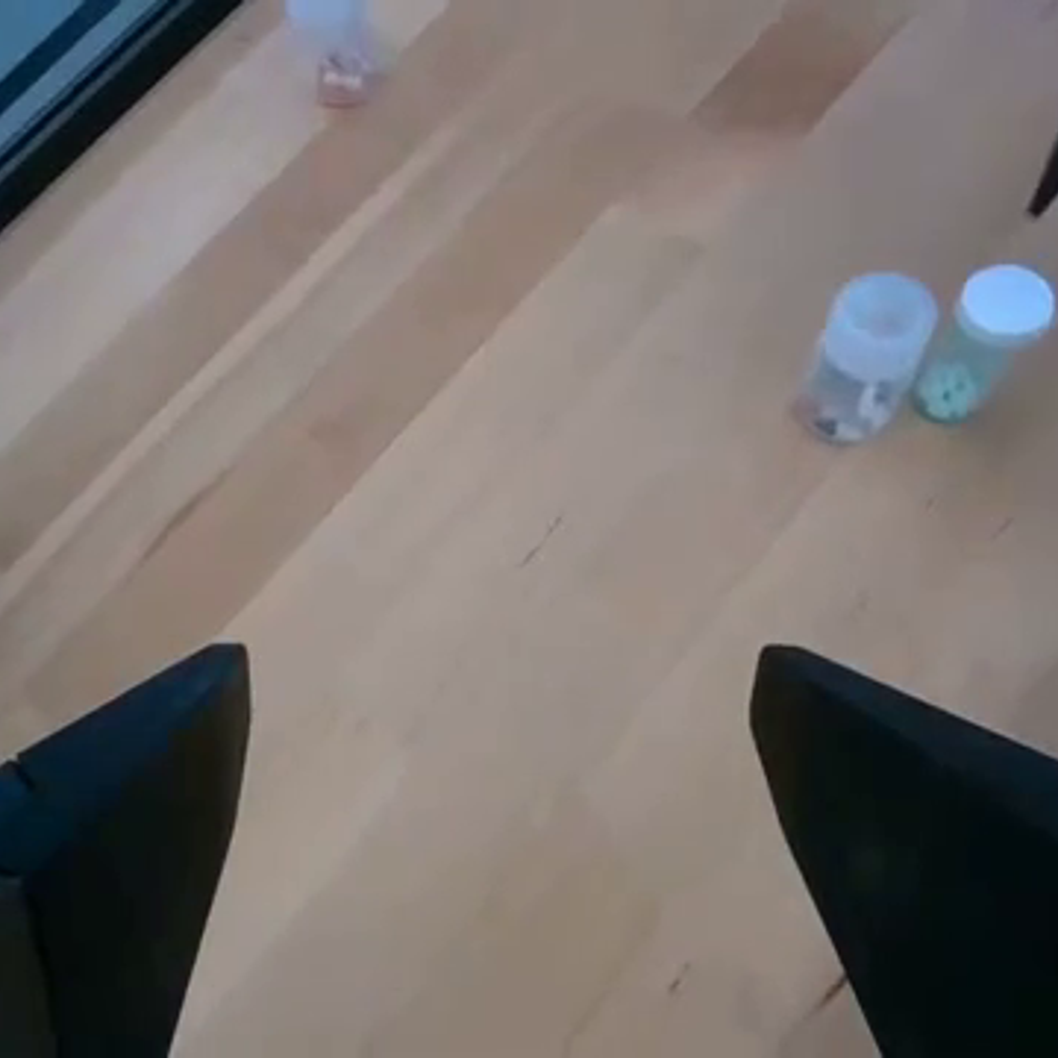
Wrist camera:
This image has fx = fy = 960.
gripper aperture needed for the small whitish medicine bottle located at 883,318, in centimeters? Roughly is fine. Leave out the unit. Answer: 3
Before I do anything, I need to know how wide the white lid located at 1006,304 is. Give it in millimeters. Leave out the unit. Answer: 28
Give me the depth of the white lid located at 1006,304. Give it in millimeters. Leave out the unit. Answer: 298
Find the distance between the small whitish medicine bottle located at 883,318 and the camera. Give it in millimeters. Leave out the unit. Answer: 304
